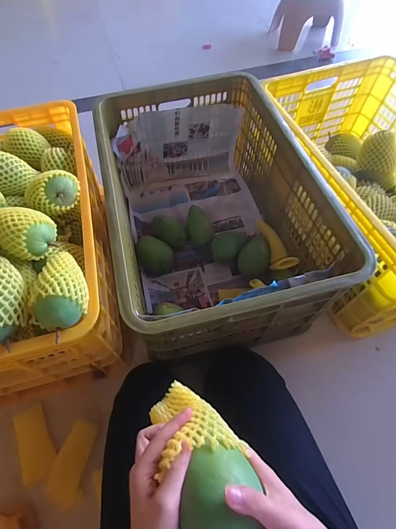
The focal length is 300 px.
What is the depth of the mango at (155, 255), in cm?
79.2
